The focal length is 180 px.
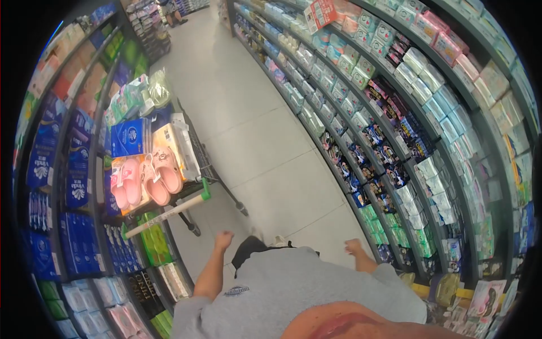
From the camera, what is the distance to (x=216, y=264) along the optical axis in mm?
454

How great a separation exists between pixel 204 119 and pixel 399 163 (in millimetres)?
2086

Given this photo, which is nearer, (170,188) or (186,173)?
(170,188)

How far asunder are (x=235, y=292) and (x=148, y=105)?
0.84 meters

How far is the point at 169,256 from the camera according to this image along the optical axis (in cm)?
117.0

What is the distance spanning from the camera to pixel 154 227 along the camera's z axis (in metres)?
1.17

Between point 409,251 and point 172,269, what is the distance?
1885mm

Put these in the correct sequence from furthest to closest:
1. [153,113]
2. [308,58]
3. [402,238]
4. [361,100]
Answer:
[308,58], [402,238], [361,100], [153,113]

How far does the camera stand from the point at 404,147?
0.69 m

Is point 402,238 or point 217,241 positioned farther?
point 402,238

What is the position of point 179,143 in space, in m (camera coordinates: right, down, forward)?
(-0.449, -0.155, 0.687)

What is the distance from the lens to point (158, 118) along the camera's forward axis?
2.192 feet

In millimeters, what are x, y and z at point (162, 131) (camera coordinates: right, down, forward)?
(-521, -205, 632)

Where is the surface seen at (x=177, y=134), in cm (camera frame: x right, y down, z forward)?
(-47.1, -19.8, 69.1)

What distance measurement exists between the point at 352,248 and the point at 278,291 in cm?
50.2

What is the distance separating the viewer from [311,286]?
248 millimetres

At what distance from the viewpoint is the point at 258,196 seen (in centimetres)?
155.8

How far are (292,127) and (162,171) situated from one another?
1.32m

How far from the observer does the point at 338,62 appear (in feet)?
2.70

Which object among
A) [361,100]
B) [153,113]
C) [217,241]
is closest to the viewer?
[217,241]

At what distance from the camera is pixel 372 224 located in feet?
4.00

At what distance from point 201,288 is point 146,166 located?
0.52 meters

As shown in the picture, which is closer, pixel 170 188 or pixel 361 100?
pixel 170 188
